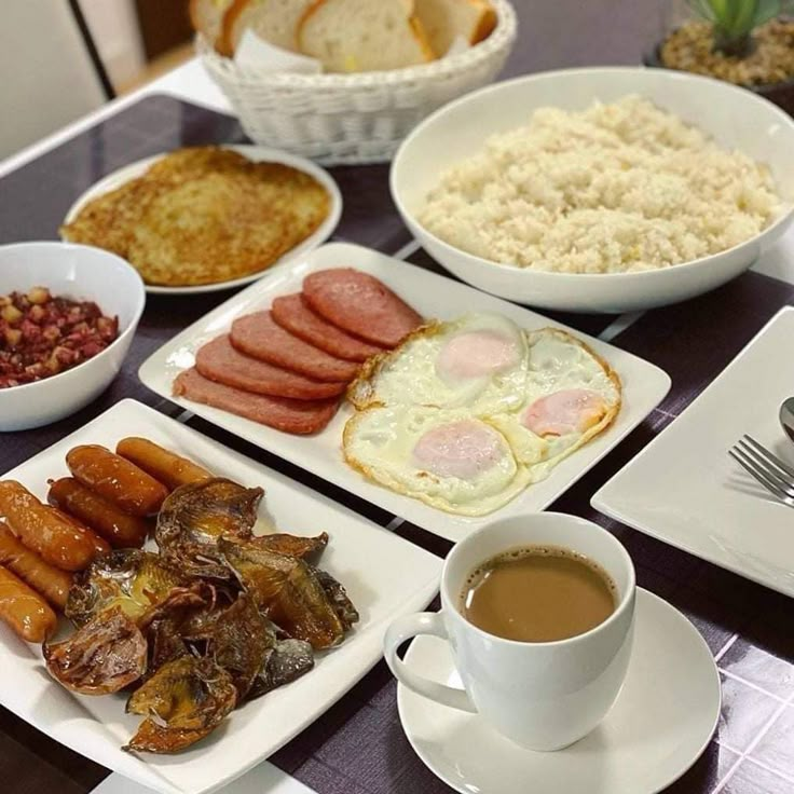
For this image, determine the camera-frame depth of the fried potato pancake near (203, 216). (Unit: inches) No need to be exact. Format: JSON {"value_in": 46}
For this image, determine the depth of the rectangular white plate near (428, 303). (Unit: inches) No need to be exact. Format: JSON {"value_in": 43}
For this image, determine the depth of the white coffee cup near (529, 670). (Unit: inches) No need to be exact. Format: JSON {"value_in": 31}
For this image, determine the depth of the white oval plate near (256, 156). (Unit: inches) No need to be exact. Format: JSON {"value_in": 50}
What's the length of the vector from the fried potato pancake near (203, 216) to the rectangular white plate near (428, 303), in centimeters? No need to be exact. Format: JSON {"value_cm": 18}
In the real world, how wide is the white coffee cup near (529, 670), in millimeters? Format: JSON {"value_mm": 96}
